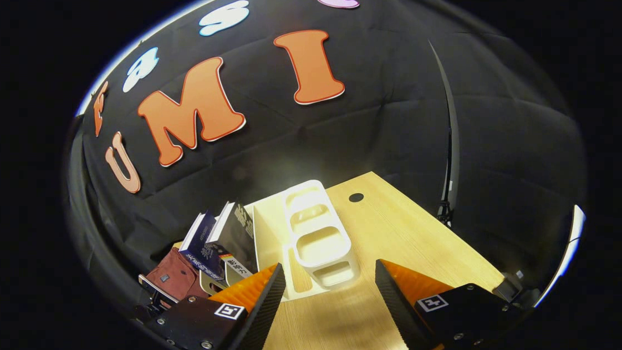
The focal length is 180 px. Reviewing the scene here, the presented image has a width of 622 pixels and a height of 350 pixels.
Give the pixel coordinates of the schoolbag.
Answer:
(173,275)

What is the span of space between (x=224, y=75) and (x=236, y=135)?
22.1cm

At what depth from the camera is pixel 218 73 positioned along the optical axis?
0.387m

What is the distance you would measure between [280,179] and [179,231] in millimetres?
602

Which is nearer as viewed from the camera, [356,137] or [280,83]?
[280,83]

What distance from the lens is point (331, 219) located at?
0.336 meters

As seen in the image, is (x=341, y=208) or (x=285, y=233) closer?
(x=285, y=233)

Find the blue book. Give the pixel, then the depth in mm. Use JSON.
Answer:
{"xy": [203, 247], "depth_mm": 299}

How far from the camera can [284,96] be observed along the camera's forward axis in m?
0.477

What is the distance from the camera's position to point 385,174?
0.730 meters

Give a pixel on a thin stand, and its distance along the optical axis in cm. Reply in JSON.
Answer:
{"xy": [445, 205], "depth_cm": 75.5}

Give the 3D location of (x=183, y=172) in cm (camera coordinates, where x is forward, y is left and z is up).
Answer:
(51.6, 45.2, 1.9)

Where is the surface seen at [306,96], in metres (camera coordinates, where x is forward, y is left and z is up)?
(0.489, 0.015, 0.269)

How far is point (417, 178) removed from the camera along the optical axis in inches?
28.09

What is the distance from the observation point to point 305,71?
0.445 meters

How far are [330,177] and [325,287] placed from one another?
0.467 meters

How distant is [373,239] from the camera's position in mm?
414

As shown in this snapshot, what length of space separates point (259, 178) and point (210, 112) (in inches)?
11.92

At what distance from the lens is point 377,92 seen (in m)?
0.523

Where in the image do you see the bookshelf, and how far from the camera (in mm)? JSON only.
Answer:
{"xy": [320, 238], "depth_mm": 312}

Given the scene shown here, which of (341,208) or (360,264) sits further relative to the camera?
(341,208)

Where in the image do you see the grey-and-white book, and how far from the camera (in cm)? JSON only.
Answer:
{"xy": [236, 233], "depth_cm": 32.4}
